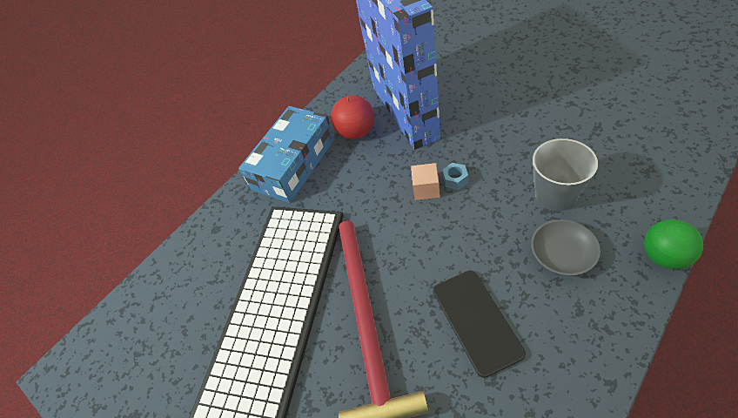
### At what distance from the camera does the block seen at x=425, y=181 appear? Answer in a sentence.
The distance from the camera to the block seen at x=425, y=181 is 74.5cm.

### At what distance from the camera does the keyboard seen at x=271, y=318 appear? Answer in a sentence.
The distance from the camera to the keyboard seen at x=271, y=318 is 67.6cm.

### At what distance from the camera does pixel x=291, y=300 appear? Answer in a sentence.
The distance from the camera to pixel x=291, y=300 is 68.7cm.

### At what distance from the camera does the phone seen at x=479, y=324 appear? Answer in a sentence.
The distance from the camera to the phone seen at x=479, y=324 is 62.8cm.

### At what distance from the camera does the bowl seen at x=565, y=247 appear? Answer in a sentence.
The distance from the camera to the bowl seen at x=565, y=247 is 67.8cm.

### At what distance from the camera does pixel x=377, y=386 appear? Answer in a sentence.
The distance from the camera to pixel x=377, y=386 is 58.6cm.

### farther from camera: pixel x=514, y=240 or pixel x=558, y=43? Answer in a sentence.
Of pixel x=514, y=240 and pixel x=558, y=43, the one with the larger depth is pixel x=558, y=43.

### Let me know the depth of pixel x=65, y=205. Answer in a sentence.
In this image, the depth of pixel x=65, y=205 is roughly 217.1cm.

